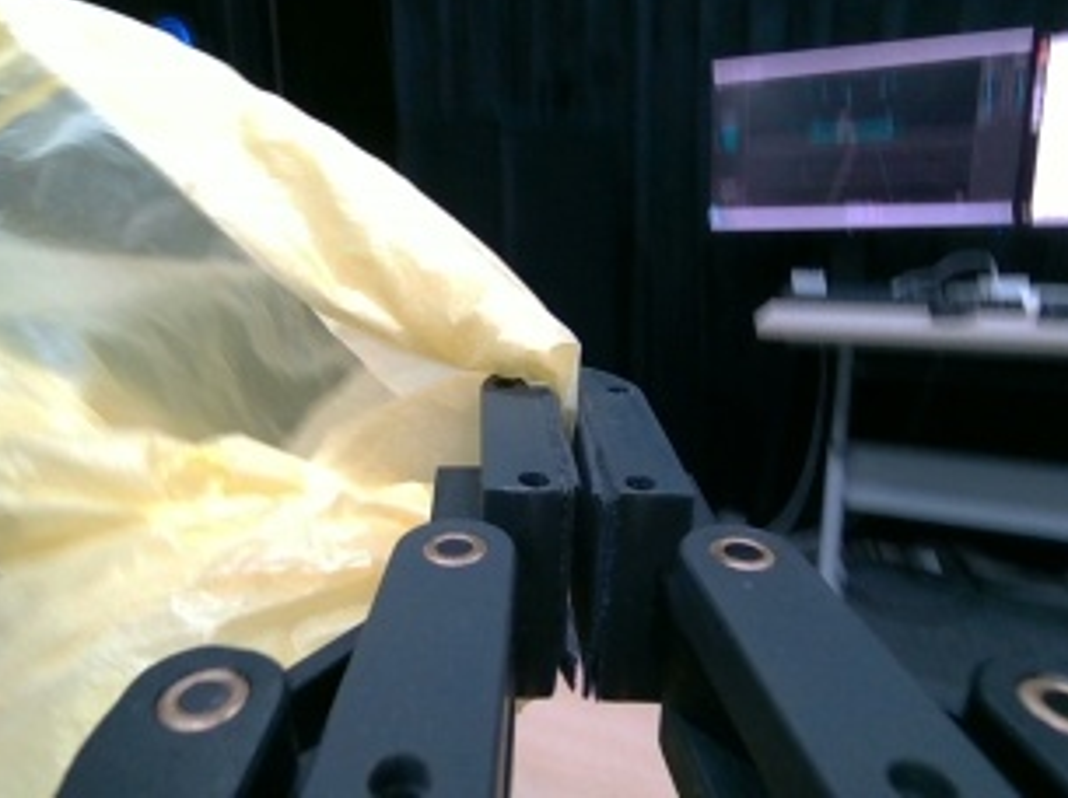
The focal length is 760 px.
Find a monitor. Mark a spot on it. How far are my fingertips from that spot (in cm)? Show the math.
Where the fingertips would meet: at (548, 422), depth ≈ 11.2 cm
Monitor: at (870, 134), depth ≈ 157.1 cm
Forward = object depth - fingertip depth = 157.1 - 11.2 = 145.9 cm
Right of the fingertips ≈ 78.3 cm
Down from the fingertips ≈ -51.2 cm
Distance = √(forward² + right² + down²) = √(145.9² + 78.3² + (-51.2)²) = 173.3 cm
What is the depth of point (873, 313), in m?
1.433
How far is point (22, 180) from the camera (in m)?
0.168
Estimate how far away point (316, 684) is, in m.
0.062
